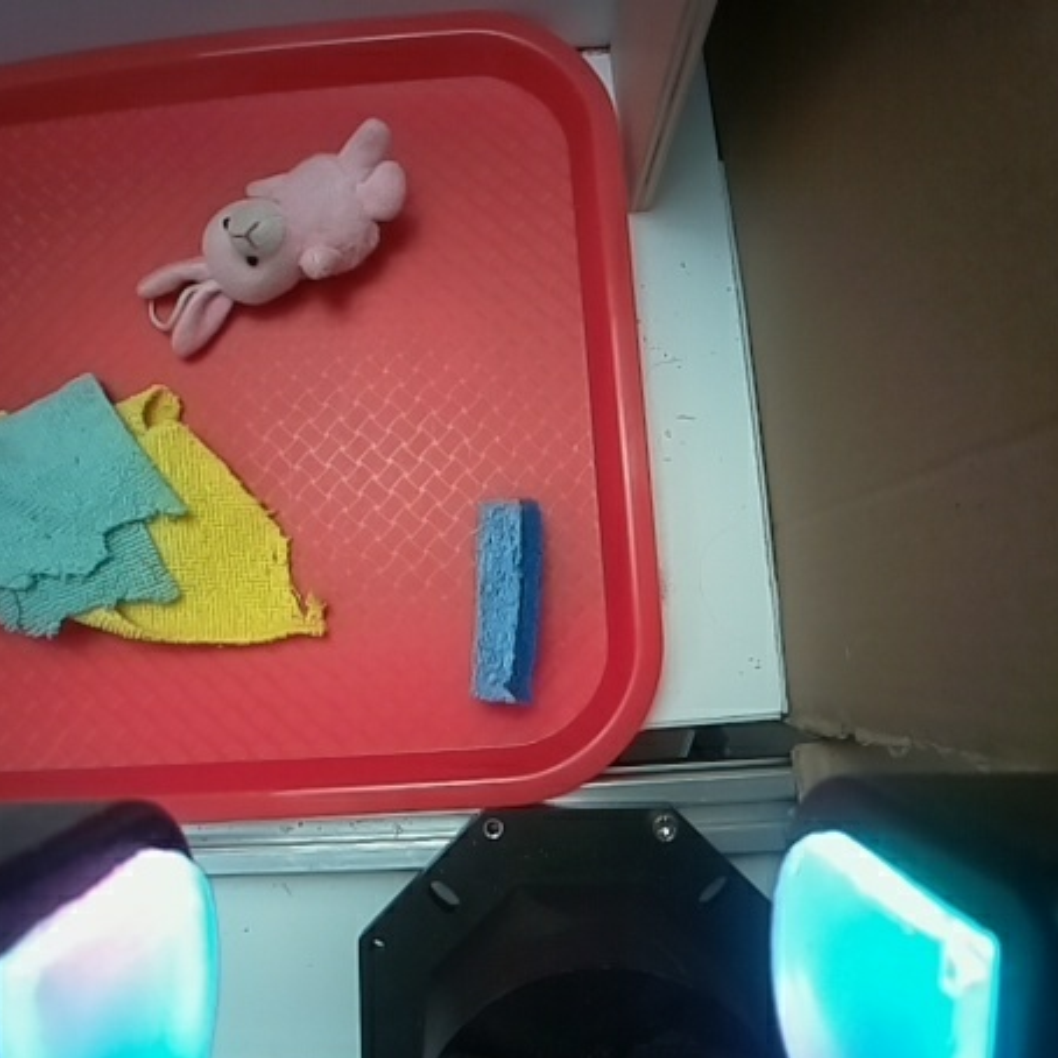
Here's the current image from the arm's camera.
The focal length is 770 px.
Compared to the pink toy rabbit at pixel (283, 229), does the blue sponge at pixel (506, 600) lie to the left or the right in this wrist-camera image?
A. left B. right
B

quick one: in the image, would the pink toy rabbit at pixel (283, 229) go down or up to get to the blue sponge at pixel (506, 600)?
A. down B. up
A

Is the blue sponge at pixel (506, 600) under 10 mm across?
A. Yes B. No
B

